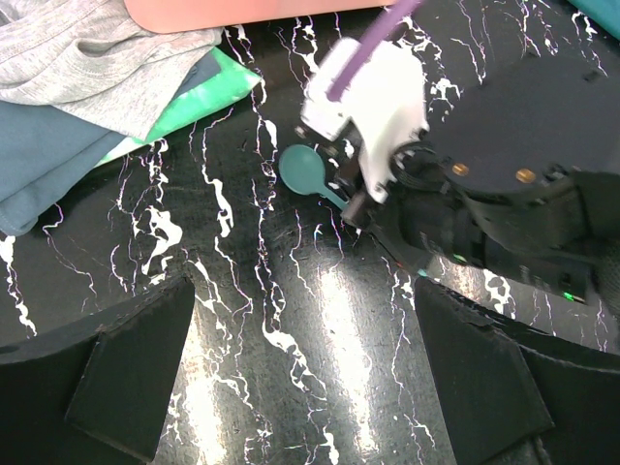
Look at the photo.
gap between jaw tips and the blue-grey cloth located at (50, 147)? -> Roughly 25.2 centimetres.
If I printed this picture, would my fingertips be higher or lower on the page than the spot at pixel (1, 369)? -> In the picture, the fingertips appear higher than the spot at pixel (1, 369).
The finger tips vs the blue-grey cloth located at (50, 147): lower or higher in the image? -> The finger tips are lower in the image.
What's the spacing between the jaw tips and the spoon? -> Around 20.9 centimetres to the spoon.
